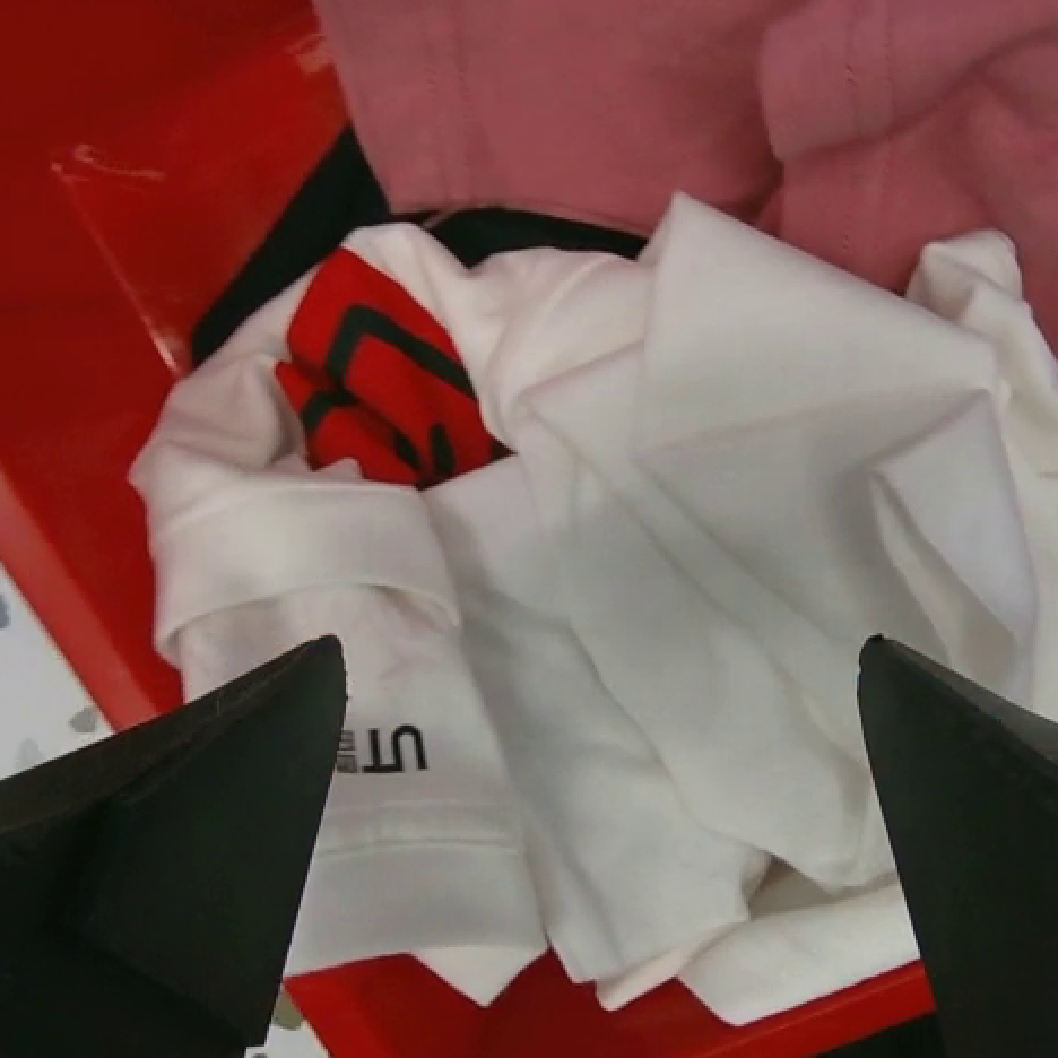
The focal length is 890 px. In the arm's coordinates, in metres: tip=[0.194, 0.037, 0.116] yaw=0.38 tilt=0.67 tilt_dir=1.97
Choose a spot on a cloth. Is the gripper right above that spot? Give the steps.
Cloth: at (658, 586)
Spot straight below the gripper: (605, 592)
Error right in the image ~ 0.012 m
Error up in the image ~ 0.001 m
Image right, in the arm's axes = (cos(yaw), sin(yaw)) = (cos(0.38), sin(0.38)) = (0.929, 0.371)
Image up, in the arm's axes = (-sin(yaw), cos(yaw)) = (-0.371, 0.929)
Move = error right * image right + error up * image up = 0.012 * (0.929, 0.371) + 0.001 * (-0.371, 0.929) = (0.011, 0.005) m
Goal = tip + move = (0.194, 0.037) + (0.011, 0.005) = (0.205, 0.042) m
Distance to move = sqrt(0.011**2 + 0.005**2) = 0.012 m
Lined up (within 0.02 m)? 0.012 < 0.02, so yes
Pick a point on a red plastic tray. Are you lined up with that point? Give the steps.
Red plastic tray: at (80, 163)
Spot straight below the gripper: (605, 592)
Error right in the image ~ -0.134 m
Error up in the image ~ 0.100 m
Image right, in the arm's axes = (cos(yaw), sin(yaw)) = (cos(0.38), sin(0.38)) = (0.929, 0.371)
Image up, in the arm's axes = (-sin(yaw), cos(yaw)) = (-0.371, 0.929)
Move = error right * image right + error up * image up = -0.134 * (0.929, 0.371) + 0.100 * (-0.371, 0.929) = (-0.162, 0.043) m
Goal = tip + move = (0.194, 0.037) + (-0.162, 0.043) = (0.032, 0.080) m
Distance to move = sqrt((-0.162)**2 + 0.043**2) = 0.168 m
Lined up (within 0.02 m)? 0.168 >= 0.02, so no
